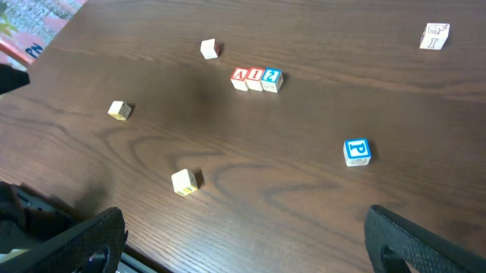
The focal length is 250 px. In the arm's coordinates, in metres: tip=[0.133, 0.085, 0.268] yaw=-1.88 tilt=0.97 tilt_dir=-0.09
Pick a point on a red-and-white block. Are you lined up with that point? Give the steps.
Red-and-white block: pixel (238, 76)
Spot straight below the gripper: (303, 258)
Error right in the picture ~ -0.082 m
Error up in the picture ~ 0.310 m
Picture right, in the arm's axes = (cos(yaw), sin(yaw)) = (cos(-1.88), sin(-1.88)) = (-0.304, -0.953)
Picture up, in the arm's axes = (-sin(yaw), cos(yaw)) = (0.953, -0.304)
Move = error right * picture right + error up * picture up = -0.082 * (-0.304, -0.953) + 0.310 * (0.953, -0.304) = (0.320, -0.016) m
Target = tip + move = (0.133, 0.085) + (0.320, -0.016) = (0.453, 0.069) m
Distance to move = sqrt(0.320**2 + (-0.016)**2) = 0.320 m
Lined up (within 0.02 m)? 0.320 >= 0.02, so no
